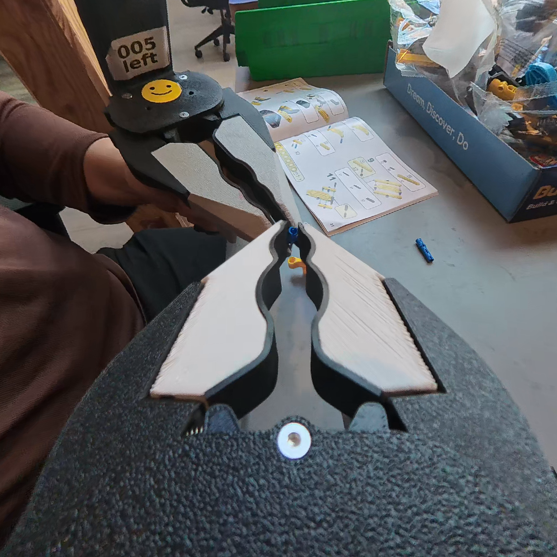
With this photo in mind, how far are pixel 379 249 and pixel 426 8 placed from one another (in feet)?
0.97

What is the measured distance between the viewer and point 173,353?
75 mm

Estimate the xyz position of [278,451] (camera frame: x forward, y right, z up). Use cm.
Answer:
(5.3, 0.0, -2.9)

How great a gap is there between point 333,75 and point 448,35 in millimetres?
286

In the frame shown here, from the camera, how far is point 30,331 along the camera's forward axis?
23.7 centimetres

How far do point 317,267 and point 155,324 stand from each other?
0.176 feet

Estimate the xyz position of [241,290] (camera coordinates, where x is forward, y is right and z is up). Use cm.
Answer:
(9.3, -1.1, -0.3)

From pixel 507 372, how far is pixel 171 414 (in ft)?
0.68

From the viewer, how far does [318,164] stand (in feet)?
1.07

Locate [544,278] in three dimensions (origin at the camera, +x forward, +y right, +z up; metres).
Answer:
(0.212, 0.207, 0.001)

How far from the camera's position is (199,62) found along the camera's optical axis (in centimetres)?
266.9

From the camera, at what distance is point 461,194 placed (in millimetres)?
274

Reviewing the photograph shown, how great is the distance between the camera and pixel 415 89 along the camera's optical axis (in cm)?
33.9

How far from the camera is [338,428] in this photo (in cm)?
18.2

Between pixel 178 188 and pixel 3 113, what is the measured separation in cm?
29.6

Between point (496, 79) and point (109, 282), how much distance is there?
47.2cm

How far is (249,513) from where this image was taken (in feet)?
0.15

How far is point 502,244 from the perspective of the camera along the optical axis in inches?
9.24
